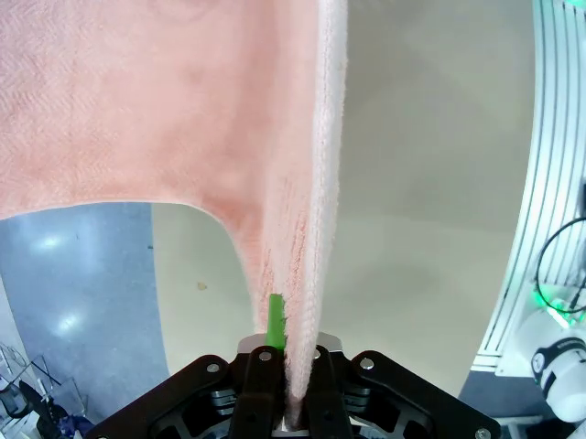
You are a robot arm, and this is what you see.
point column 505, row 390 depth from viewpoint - 1501 millimeters
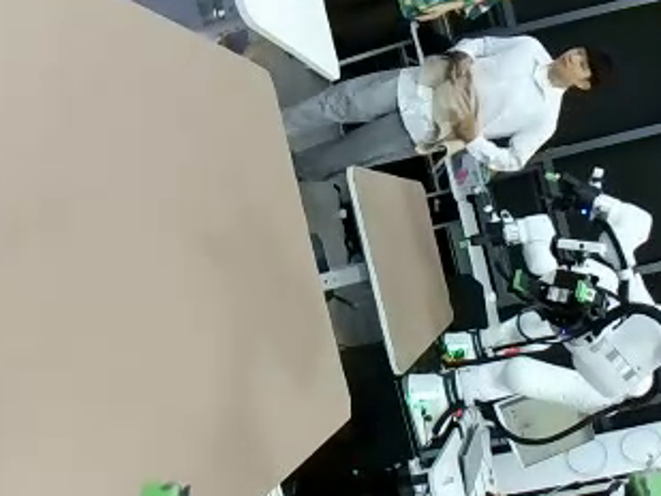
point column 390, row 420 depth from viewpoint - 2026 millimeters
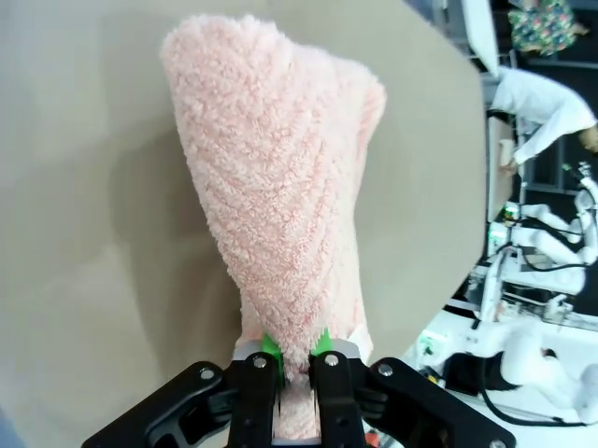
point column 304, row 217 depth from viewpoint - 109 millimeters
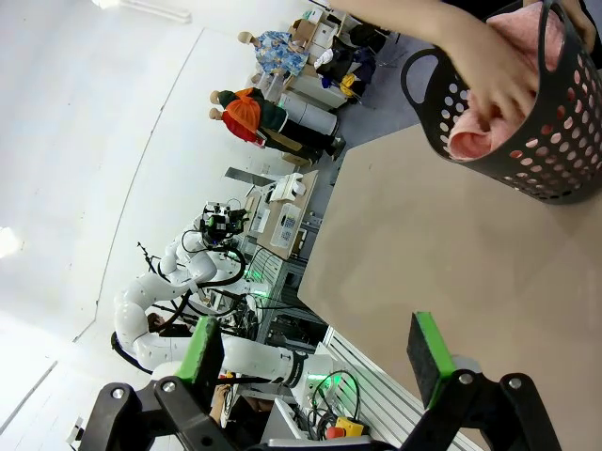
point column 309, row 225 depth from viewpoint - 2201 millimeters
